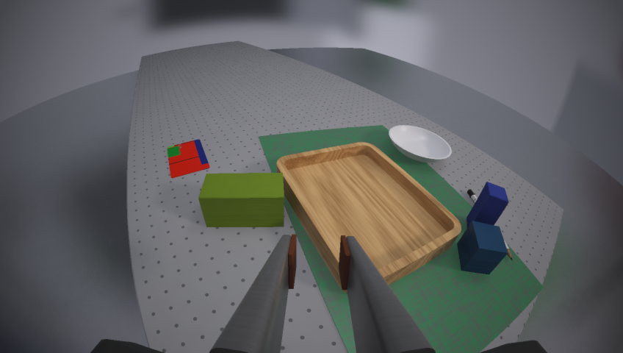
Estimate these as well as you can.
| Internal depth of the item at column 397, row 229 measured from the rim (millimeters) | 15 millimeters |
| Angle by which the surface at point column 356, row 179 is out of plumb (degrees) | 90 deg |
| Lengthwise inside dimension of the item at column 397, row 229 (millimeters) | 166 millimeters |
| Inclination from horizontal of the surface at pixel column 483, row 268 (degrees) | 90 deg |
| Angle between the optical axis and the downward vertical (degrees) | 53 deg |
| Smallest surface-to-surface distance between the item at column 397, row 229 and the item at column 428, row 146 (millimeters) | 38 millimeters |
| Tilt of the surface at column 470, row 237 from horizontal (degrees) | 90 deg |
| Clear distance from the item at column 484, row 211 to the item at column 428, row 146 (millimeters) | 95 millimeters |
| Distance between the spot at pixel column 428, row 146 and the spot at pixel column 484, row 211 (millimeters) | 190 millimeters |
